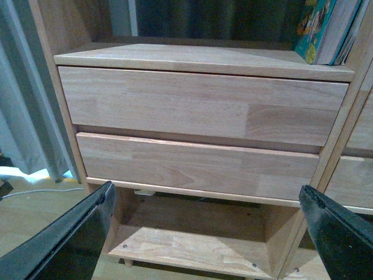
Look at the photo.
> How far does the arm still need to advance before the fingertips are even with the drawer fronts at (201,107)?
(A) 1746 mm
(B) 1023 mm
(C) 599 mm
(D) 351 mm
(D)
